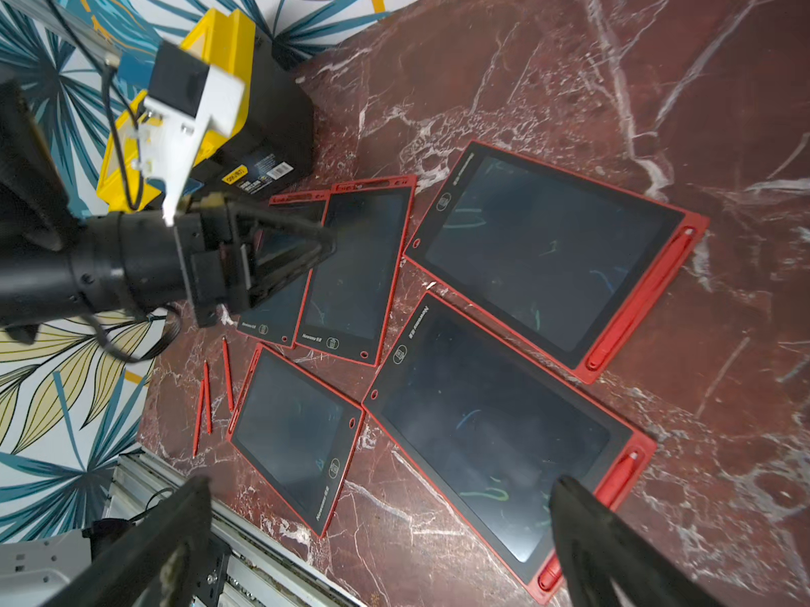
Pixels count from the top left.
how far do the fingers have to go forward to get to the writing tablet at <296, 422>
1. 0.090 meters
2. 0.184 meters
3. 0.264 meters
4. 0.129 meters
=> 3. 0.264 meters
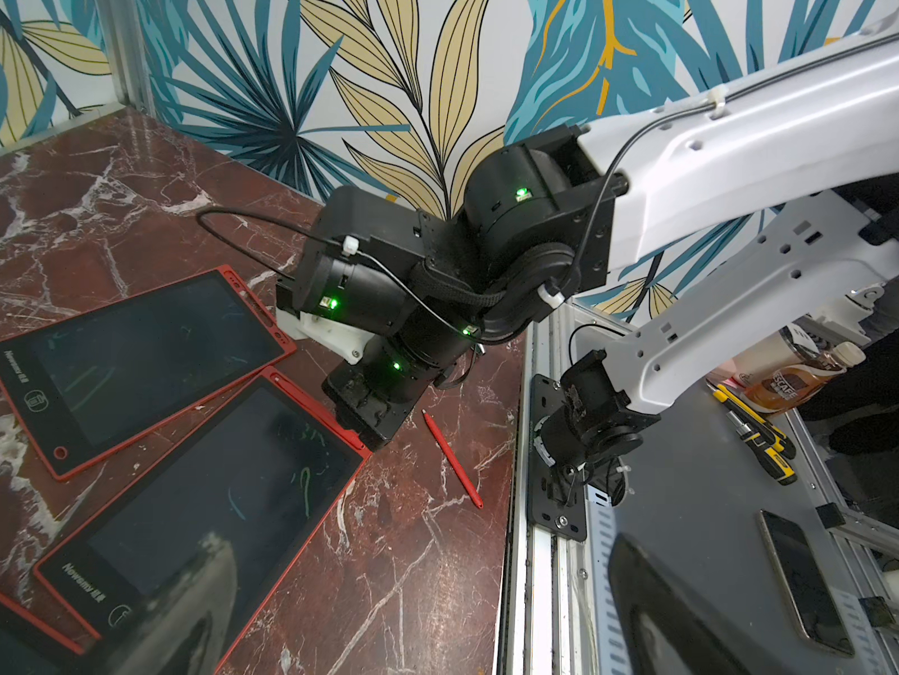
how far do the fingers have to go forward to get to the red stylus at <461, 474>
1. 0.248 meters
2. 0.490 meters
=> 1. 0.248 meters
